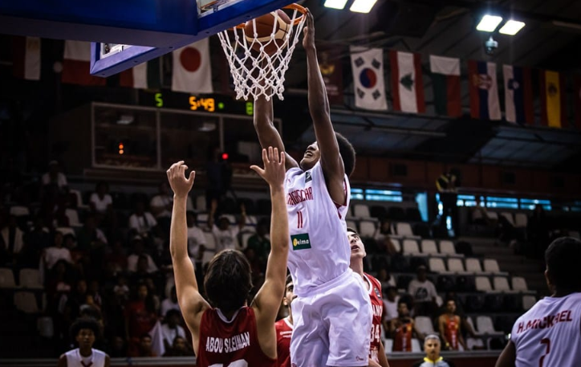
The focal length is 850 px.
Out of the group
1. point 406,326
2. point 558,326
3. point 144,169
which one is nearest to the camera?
point 558,326

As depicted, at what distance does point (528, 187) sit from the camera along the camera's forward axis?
92.1ft

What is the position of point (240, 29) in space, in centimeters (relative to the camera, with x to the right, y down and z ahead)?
(-35, -109, 602)

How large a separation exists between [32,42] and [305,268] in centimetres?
1101

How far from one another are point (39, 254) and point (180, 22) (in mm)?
9578

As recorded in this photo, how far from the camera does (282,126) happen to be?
74.4 feet

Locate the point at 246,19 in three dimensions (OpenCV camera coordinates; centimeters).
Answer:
(-23, -86, 444)

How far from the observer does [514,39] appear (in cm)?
2027

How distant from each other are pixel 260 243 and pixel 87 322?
657 centimetres

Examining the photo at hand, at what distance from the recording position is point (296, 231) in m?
5.11

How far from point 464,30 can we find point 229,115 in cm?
583

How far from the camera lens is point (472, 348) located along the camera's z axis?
14.8 m

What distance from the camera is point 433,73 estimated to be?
17534 mm

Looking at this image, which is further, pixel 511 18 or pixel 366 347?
pixel 511 18

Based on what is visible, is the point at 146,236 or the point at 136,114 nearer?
the point at 146,236

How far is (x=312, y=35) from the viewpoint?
16.6 feet

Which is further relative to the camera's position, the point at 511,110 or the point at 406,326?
the point at 511,110

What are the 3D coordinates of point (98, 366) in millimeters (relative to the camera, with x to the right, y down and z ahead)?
(-1939, 1846, 8585)

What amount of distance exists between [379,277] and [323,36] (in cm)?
610

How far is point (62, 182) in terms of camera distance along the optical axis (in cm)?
1562

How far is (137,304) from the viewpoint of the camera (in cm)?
1226

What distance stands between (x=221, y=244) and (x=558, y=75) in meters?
8.67

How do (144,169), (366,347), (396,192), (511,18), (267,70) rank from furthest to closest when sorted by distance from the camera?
(396,192) > (144,169) > (511,18) > (267,70) > (366,347)
